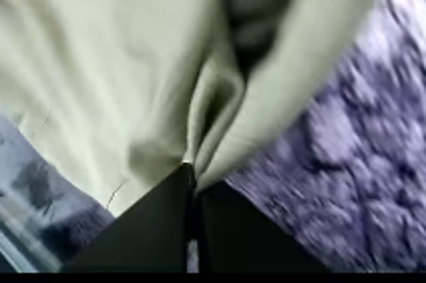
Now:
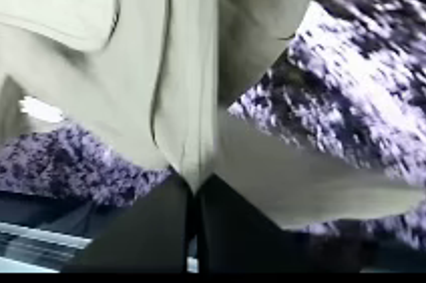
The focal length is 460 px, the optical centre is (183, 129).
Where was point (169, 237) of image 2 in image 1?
on the gripper
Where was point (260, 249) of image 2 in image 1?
on the gripper
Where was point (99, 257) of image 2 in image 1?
on the gripper
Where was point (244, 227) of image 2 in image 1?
on the gripper
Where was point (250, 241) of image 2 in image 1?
on the gripper
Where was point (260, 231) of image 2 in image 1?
on the gripper
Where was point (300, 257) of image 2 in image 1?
on the gripper
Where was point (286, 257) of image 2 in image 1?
on the gripper
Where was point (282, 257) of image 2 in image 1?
on the gripper
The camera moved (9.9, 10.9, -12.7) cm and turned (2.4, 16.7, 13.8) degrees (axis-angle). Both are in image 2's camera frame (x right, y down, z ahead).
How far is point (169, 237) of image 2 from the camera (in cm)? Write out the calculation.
In image 1: it moves with the camera, so can't triangulate
Depth ≈ 11.0 cm
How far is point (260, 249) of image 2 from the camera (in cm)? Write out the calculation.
In image 1: it moves with the camera, so can't triangulate
Depth ≈ 10.2 cm
